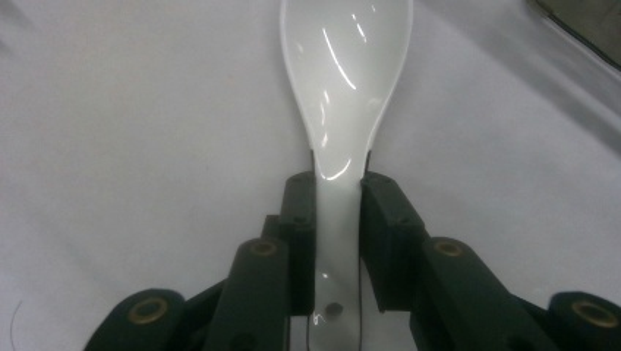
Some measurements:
1. Give me the depth of the surface at x=27, y=243. Report lengths in millimetres. Leave out the unit.
115
2. distance camera the white ceramic spoon at x=344, y=81
Report lengths in millimetres. Leave out the unit.
89
3. How far does the surface at x=166, y=170 lie from the point of view of this shot, in millimetres? Leave out the unit.
116
4. Please tell me the depth of the surface at x=201, y=215 as seen from the camera. Report lengths in millimetres. Leave out the unit.
114
